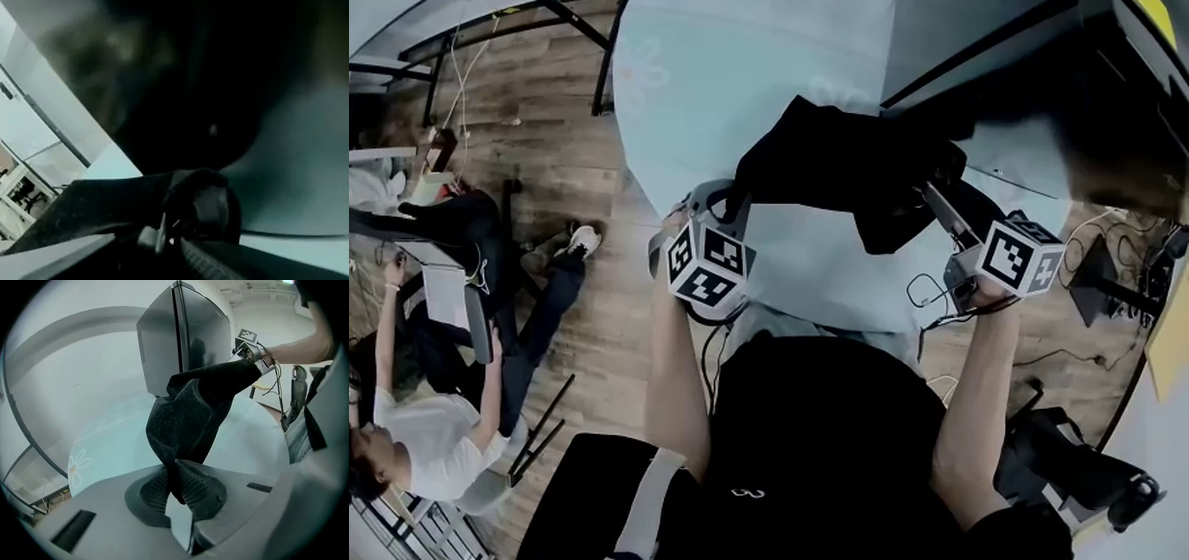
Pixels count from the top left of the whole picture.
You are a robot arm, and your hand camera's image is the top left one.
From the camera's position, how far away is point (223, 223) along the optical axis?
0.352ft

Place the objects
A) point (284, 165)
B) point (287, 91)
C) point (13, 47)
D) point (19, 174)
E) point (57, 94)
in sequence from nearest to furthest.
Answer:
point (287, 91) < point (284, 165) < point (13, 47) < point (57, 94) < point (19, 174)

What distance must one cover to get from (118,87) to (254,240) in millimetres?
211

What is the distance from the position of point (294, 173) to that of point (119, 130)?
0.129 meters

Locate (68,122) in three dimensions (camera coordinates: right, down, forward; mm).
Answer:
(-845, -141, 1334)

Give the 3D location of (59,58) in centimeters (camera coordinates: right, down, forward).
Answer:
(-8.4, -6.1, 11.5)

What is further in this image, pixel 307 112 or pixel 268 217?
pixel 268 217

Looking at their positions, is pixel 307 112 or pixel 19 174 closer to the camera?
pixel 307 112

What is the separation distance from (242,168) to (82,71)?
0.129 metres

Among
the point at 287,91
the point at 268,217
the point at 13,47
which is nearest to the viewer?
the point at 287,91

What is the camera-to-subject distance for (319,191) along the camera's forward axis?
105mm

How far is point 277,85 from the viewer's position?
7.8cm

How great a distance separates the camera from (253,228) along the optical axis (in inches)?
6.79

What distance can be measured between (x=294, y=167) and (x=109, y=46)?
0.129 m

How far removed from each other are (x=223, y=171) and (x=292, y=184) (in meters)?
0.047

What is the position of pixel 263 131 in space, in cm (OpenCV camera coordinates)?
(4.8, -0.5, 9.7)

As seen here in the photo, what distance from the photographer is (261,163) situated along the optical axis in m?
0.112

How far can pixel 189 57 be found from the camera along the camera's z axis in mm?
85

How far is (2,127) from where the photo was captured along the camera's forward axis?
1.180 meters

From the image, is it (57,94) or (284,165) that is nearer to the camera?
(284,165)

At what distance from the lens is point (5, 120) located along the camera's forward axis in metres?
1.039

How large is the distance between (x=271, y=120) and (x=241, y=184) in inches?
2.40

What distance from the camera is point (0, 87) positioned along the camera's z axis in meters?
0.726
